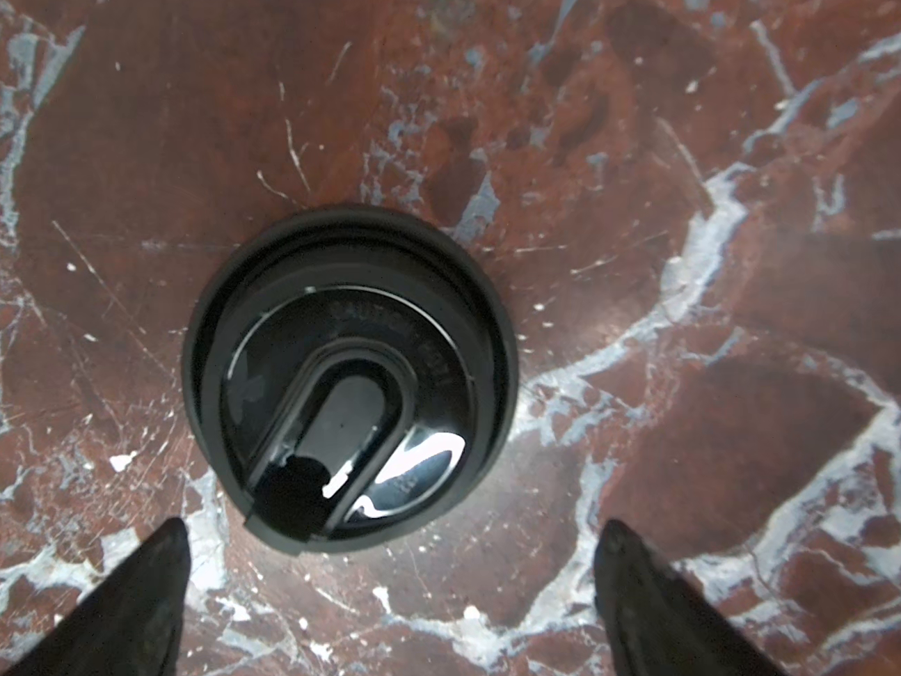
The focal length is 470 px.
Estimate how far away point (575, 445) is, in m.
0.14
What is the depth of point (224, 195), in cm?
12.1
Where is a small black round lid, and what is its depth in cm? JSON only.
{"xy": [351, 351], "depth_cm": 11.0}
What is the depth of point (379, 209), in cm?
12.1
